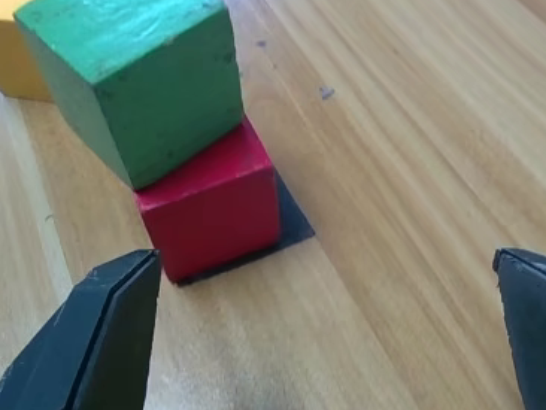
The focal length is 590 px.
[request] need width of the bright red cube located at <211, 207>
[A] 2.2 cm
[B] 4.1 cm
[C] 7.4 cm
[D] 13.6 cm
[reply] B
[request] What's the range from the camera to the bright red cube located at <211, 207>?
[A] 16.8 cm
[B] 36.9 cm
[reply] A
